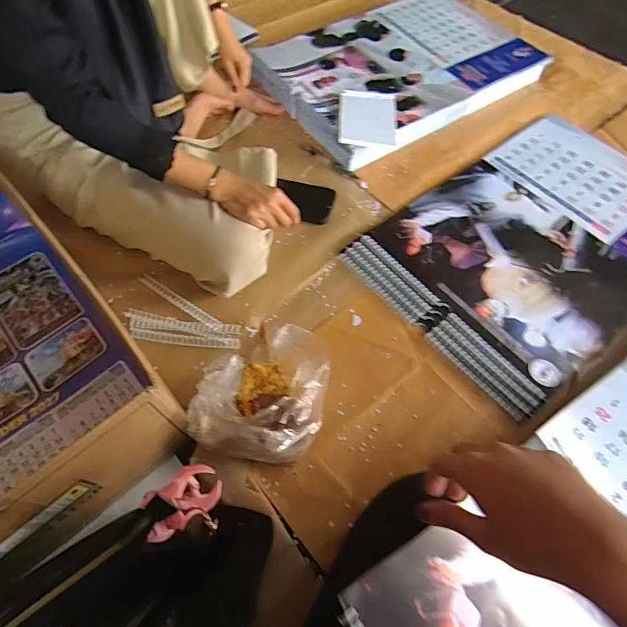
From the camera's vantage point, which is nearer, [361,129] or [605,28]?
[361,129]

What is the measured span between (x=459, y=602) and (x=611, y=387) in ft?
1.265

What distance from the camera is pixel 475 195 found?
30.32 inches

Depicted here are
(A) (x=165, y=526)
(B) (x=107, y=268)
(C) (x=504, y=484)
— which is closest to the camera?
(C) (x=504, y=484)

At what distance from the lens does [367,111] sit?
0.801 m

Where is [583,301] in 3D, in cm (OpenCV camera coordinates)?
(42.1, -1.9, 65.8)

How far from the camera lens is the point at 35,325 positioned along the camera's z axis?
23.57 inches

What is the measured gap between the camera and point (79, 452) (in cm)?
40.0

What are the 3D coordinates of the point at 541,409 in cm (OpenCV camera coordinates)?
(30.5, 12.8, 56.7)

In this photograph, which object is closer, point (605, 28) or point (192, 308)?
point (192, 308)

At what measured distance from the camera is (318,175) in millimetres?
814

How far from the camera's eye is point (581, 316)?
64.2cm

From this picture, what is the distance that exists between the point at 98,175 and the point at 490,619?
71.9 centimetres

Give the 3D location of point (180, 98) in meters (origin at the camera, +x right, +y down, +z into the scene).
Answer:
(-0.217, -0.352, 0.702)

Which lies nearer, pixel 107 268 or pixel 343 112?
pixel 107 268

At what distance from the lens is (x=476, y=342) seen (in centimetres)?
61.7

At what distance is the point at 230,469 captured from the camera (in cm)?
53.0

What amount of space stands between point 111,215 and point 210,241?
0.626 feet

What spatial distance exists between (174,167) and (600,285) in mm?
667

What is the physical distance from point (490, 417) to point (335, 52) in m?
0.805

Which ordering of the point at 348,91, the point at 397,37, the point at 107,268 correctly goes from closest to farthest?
the point at 107,268 → the point at 348,91 → the point at 397,37

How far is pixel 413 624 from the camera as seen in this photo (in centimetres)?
31.9

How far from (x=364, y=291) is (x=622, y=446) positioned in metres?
0.392
